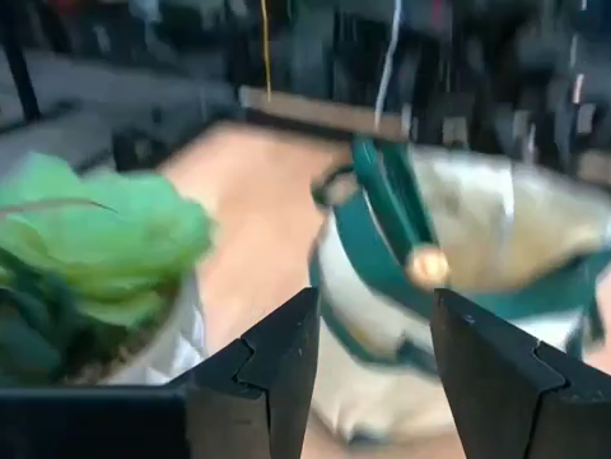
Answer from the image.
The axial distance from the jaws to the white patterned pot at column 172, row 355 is 3.9 centimetres.
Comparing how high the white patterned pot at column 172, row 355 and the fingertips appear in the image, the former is lower.
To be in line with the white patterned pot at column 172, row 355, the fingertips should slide 7.5 centimetres to the left.
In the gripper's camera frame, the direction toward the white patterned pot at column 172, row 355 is down.
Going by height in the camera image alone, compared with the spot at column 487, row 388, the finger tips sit higher.
